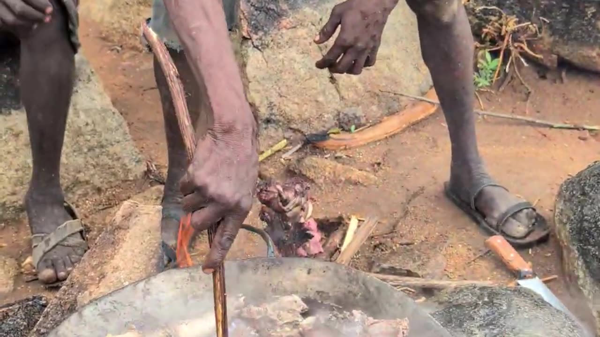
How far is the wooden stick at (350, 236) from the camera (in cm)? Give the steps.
Opposite edges: (353, 215), (341, 252)
Physical size: about 16.0 cm
Size in pixels = sqrt((353 - 341)^2 + (252 - 215)^2) = 39 px
Focal length: about 710 px
Distance = focal length * physical size / size in pixels = 710 * 16.0 / 39 = 291.3 cm
